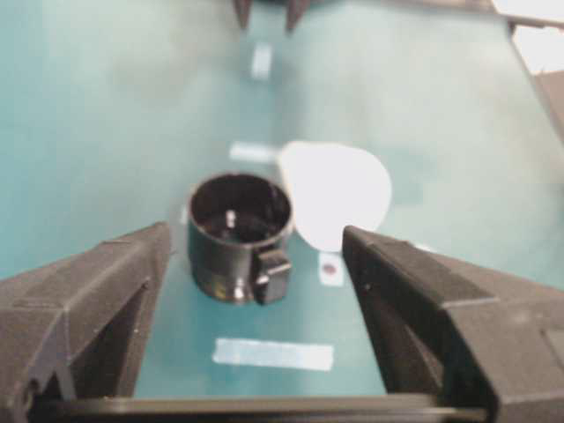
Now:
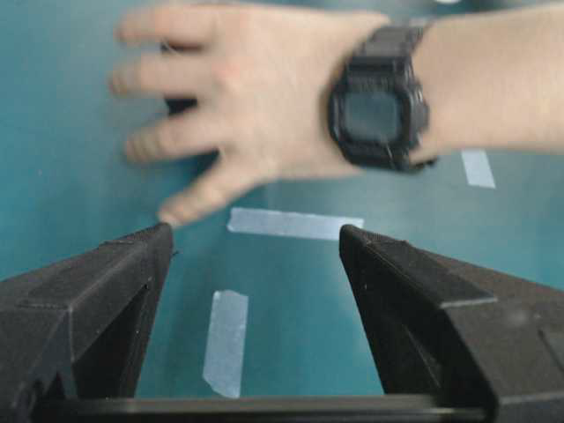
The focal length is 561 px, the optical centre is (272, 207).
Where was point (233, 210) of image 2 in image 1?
[218, 340]
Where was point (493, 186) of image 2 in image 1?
hidden
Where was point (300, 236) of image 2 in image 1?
[276, 365]
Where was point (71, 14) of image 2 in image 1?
[76, 145]
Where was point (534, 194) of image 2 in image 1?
hidden
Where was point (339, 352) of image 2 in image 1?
out of view
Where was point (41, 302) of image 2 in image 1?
on the gripper
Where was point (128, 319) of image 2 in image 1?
on the gripper
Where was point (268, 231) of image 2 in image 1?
[248, 361]
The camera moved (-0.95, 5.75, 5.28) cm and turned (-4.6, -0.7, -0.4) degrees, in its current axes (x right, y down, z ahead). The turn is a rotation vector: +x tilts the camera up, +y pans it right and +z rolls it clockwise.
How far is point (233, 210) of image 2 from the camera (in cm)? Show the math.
Same point in image 1: (218, 340)
Lens distortion: small
Without the rotation = (218, 340) rotated by (4.6, 0.7, 0.4) degrees = (225, 293)
Parallax in y = 293 − 210 = 83 px
Pixels from centre = 293 − 207 = 86 px
Depth = (focal length × move down − pixels from centre × move ahead) / parallax = (561 × 5.75 − 86 × 5.28) / 83 = (3225.75 − 454.08) / 83 = 2771.67 / 83 = 33.4 cm
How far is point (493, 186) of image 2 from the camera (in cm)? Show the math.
Same point in image 1: hidden, so can't triangulate
Estimated depth ≈ 36.9 cm
